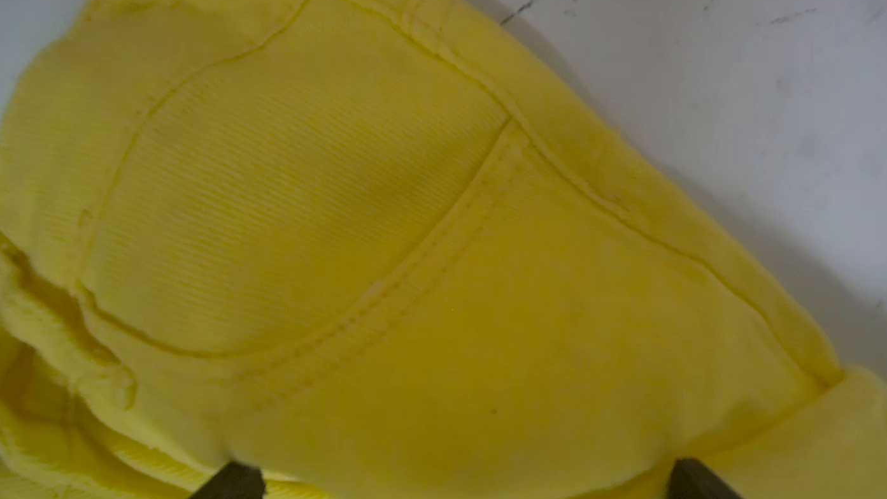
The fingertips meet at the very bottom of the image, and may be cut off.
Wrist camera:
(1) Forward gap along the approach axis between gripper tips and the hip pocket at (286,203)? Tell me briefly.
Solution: Still 3cm.
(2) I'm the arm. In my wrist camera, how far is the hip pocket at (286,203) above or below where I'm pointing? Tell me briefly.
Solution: Jog 5cm up.
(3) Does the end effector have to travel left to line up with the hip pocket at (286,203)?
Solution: yes
